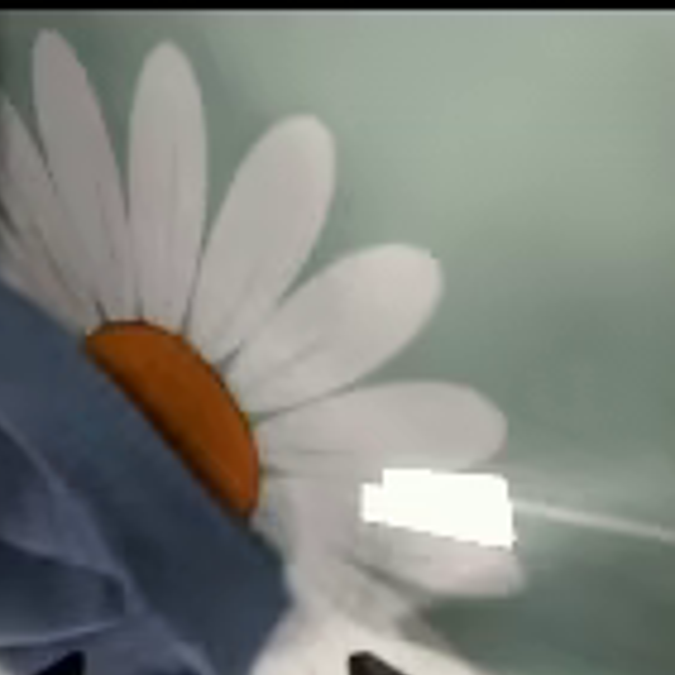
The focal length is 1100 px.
From the viewpoint of this photo, point column 524, row 658 is 16.0 cm away.
Going straight from point column 447, row 576 to point column 524, row 658 covers 1.6 cm.
Point column 59, row 203 is at a depth of 17.8 cm.
Point column 399, row 93 has a depth from the camera of 13.3 cm.
